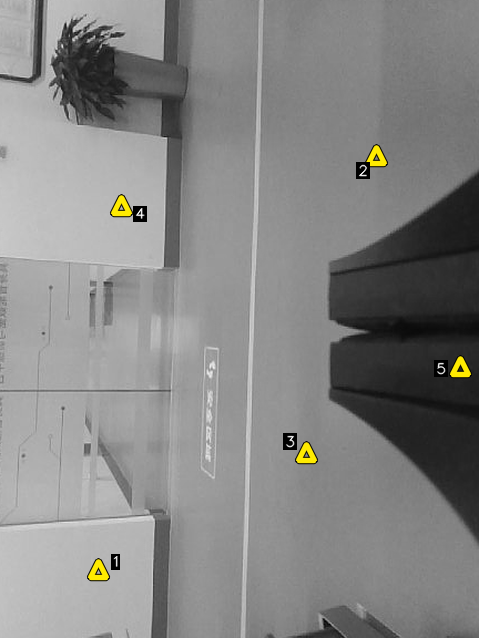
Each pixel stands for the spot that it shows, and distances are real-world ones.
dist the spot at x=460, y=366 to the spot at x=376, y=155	1.8 meters
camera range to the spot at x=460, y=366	0.1 meters
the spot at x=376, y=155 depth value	1.7 meters
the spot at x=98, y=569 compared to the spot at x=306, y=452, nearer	the spot at x=306, y=452
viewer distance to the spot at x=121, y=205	3.8 meters
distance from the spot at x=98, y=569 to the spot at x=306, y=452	2.4 meters
